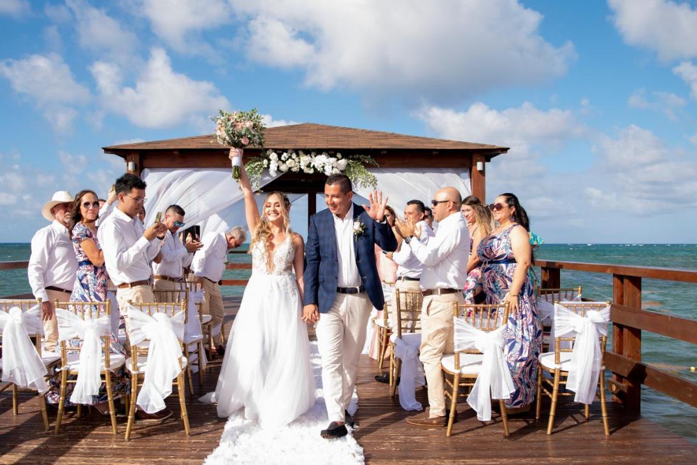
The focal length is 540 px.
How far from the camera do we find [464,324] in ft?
12.1

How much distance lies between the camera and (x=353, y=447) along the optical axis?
3.37m

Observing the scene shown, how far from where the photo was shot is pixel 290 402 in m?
3.84

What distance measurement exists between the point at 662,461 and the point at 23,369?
4.26 meters

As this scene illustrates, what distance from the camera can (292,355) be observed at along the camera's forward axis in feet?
12.8

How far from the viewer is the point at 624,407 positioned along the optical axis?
4458 millimetres

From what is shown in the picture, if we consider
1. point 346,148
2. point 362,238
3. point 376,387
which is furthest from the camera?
point 346,148

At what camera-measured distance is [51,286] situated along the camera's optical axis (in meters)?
4.43

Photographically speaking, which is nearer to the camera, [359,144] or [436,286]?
[436,286]

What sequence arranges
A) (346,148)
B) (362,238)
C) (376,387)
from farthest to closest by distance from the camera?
1. (346,148)
2. (376,387)
3. (362,238)

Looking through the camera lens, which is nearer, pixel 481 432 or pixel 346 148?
pixel 481 432

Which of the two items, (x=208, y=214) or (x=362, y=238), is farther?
(x=208, y=214)

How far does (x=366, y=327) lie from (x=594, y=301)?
183 cm

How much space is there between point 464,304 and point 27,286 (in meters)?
23.3

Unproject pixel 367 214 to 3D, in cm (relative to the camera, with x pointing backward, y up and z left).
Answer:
(-385, 13, -13)

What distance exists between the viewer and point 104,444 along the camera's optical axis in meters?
3.47

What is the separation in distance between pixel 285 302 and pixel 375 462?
128cm

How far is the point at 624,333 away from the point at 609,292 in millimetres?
17375

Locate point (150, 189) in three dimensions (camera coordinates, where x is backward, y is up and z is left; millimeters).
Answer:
(-7882, 642, 2961)

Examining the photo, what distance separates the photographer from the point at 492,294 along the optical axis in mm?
4276

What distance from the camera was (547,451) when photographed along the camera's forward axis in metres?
3.48

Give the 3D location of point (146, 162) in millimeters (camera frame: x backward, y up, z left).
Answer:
(-8007, 1068, 3057)

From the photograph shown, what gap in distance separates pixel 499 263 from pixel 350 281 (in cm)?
126
